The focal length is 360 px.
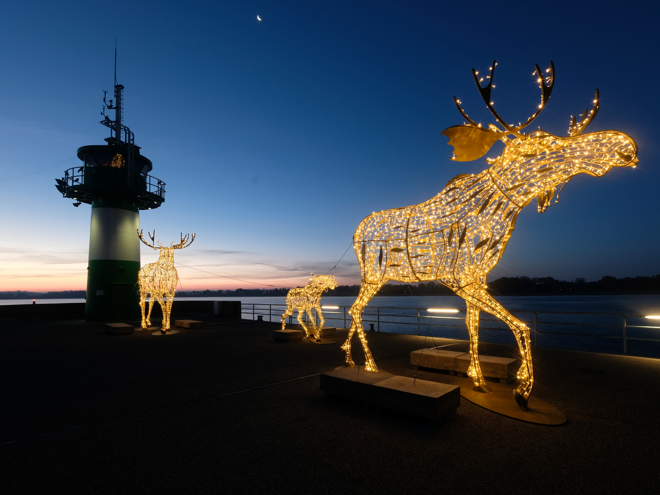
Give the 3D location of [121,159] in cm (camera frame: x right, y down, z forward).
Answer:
(-971, -408, 1677)

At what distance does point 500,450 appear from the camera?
121 inches

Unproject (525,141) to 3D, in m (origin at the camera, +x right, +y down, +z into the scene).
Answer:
(2.21, -1.20, 4.07)

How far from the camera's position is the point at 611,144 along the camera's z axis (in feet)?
11.7

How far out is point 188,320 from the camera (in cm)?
1263

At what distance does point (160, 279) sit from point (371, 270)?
9.10m

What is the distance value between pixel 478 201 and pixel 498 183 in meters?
0.32

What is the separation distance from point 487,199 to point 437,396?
2.41 metres

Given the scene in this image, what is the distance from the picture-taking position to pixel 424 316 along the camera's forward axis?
29.3ft

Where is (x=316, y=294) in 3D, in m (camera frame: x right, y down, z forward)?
(-0.37, 1.31, 10.02)

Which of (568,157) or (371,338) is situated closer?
(568,157)

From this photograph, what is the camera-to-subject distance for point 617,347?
29.1m

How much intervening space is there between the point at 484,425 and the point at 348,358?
2.45m

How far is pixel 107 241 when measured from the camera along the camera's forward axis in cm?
1594

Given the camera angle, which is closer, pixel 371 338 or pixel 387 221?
pixel 387 221

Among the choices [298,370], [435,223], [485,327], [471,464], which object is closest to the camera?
[471,464]

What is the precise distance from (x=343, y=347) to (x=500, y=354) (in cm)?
391

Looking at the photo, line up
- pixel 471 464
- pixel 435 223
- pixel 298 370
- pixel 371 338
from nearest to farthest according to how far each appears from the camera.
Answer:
pixel 471 464 < pixel 435 223 < pixel 298 370 < pixel 371 338

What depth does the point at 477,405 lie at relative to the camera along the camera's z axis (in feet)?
13.8

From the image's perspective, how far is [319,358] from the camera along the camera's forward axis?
7.12 meters

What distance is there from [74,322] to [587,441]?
58.5 feet

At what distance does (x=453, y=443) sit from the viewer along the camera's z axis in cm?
322

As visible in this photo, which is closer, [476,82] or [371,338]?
[476,82]
